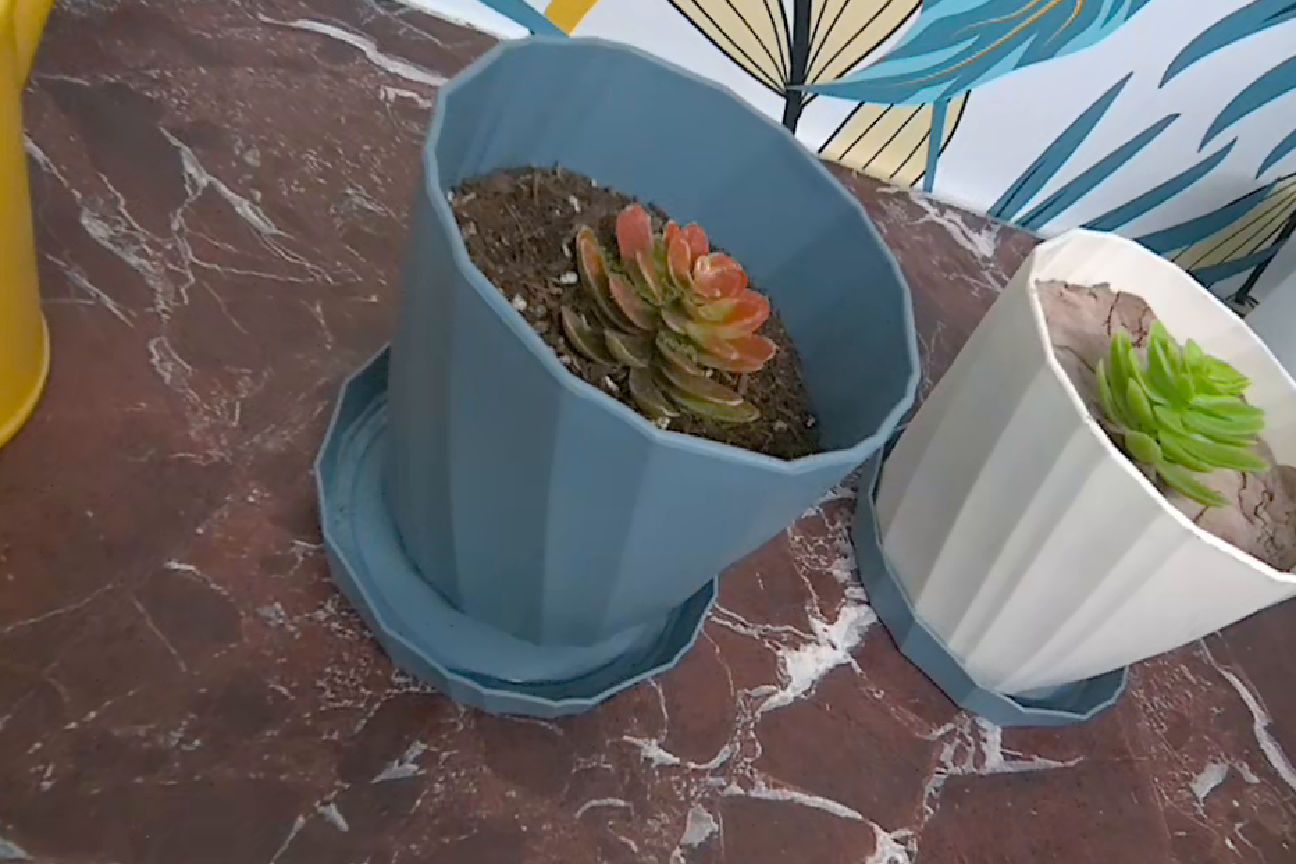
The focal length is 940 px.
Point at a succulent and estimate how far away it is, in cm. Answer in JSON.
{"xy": [673, 313], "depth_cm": 24.6}
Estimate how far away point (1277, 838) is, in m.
0.412
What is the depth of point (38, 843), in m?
0.217
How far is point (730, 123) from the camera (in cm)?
28.2
